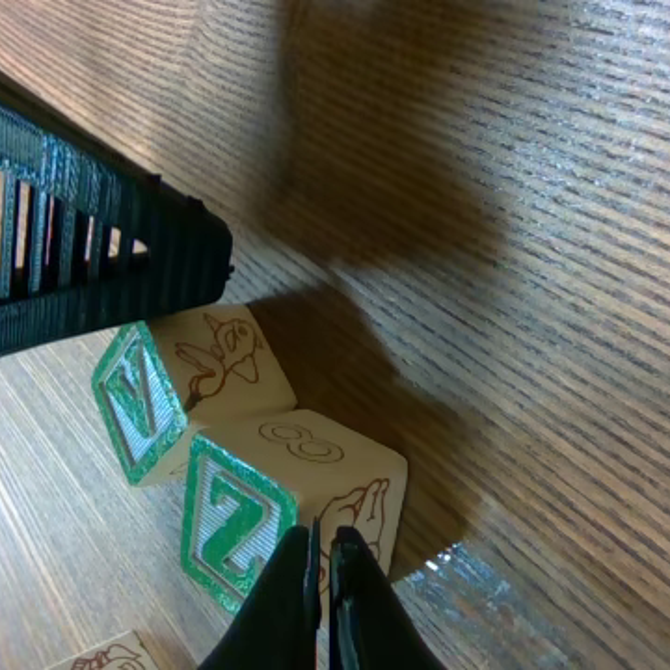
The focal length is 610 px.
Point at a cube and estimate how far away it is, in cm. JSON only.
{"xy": [187, 373], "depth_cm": 12.2}
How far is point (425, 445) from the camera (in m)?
0.115
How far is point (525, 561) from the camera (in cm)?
10.2
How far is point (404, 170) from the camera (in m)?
0.114
